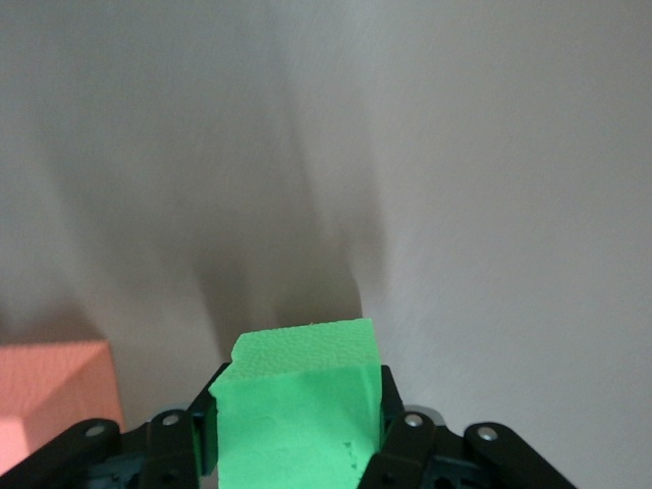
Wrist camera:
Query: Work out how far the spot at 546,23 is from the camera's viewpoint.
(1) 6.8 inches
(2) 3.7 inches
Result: (1)
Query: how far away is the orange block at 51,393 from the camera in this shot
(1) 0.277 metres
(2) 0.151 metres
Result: (2)
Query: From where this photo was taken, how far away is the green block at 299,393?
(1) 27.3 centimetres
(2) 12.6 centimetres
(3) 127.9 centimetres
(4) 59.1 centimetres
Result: (2)
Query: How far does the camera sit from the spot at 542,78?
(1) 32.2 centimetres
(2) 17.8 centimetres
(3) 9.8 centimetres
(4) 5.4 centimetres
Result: (2)
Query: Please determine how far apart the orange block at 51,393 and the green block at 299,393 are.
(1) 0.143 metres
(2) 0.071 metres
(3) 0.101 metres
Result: (3)
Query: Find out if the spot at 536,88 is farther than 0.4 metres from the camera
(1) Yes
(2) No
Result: (2)
